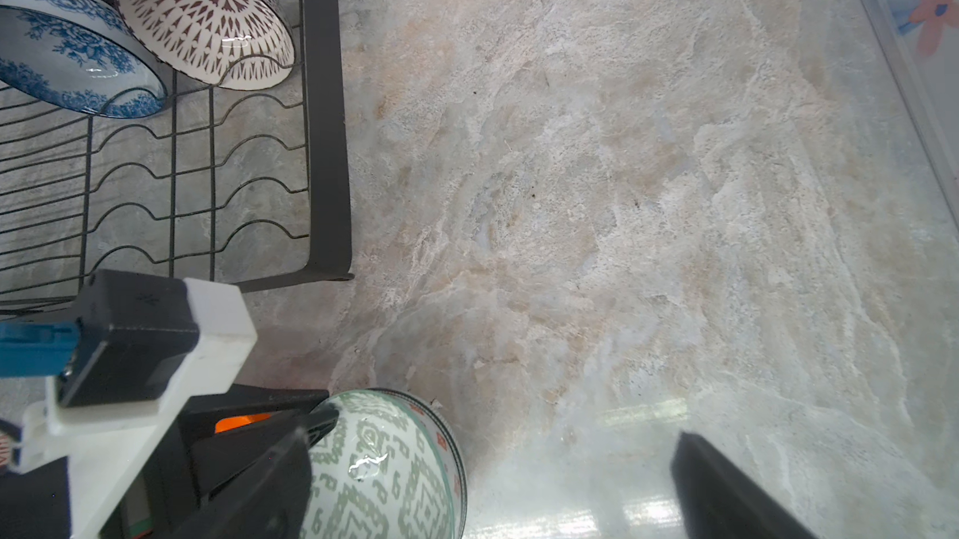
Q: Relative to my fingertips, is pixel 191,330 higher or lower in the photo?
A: higher
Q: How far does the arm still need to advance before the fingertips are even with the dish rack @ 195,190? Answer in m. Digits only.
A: 0.275
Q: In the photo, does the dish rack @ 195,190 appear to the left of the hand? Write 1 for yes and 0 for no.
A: 1
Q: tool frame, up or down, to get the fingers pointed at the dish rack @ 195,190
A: down
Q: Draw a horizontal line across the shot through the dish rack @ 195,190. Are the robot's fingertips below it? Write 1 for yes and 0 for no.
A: 1
